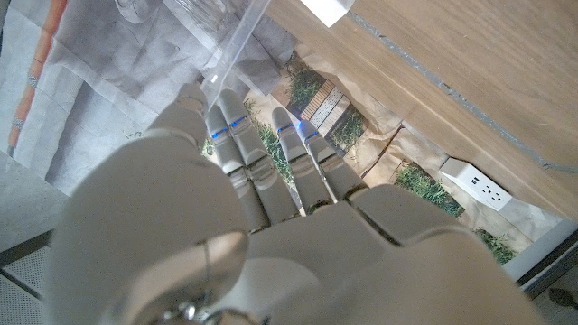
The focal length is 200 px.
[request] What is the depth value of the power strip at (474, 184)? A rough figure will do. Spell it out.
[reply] fifty centimetres
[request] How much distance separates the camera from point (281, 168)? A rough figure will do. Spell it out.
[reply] sixty centimetres
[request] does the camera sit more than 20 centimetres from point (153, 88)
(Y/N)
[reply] Y
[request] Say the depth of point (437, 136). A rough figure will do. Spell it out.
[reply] forty-eight centimetres
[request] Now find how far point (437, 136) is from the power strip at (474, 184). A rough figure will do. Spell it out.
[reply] fifteen centimetres
